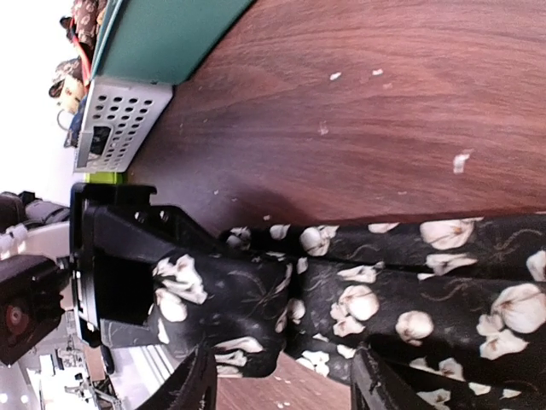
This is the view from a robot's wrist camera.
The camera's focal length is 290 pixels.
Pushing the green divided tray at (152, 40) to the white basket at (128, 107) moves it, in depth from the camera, farther
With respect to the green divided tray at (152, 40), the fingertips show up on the right side of the frame.
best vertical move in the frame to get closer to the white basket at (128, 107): up
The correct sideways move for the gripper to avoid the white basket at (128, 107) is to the right.
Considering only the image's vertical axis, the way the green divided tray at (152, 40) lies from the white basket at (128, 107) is up.
